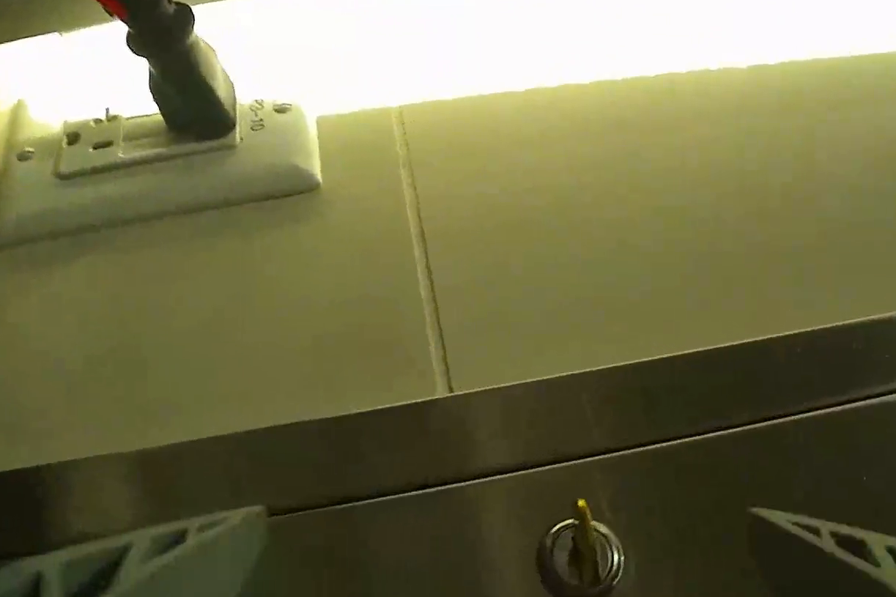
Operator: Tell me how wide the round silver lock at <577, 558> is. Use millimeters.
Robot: Around 23 millimeters across.
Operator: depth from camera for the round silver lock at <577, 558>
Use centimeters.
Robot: Roughly 18.2 centimeters from the viewpoint.
